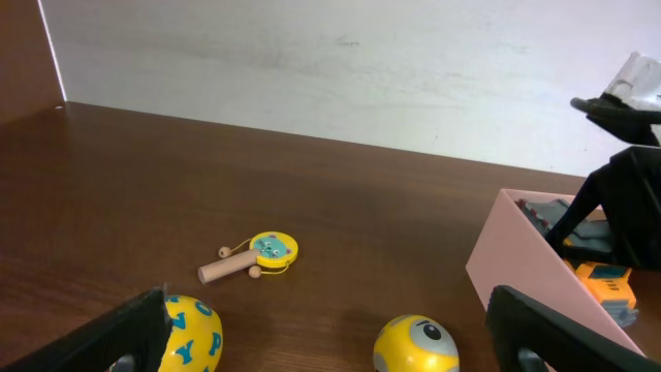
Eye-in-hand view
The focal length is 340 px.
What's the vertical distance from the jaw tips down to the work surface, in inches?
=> 6.7
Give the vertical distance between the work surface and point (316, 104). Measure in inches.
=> 2.4
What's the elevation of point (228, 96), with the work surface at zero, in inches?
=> 2.1
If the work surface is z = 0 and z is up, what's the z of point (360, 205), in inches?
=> 0.0
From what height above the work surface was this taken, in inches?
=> 9.7
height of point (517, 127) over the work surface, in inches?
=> 2.9
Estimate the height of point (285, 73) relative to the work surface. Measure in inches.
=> 4.2
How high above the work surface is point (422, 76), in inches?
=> 5.3
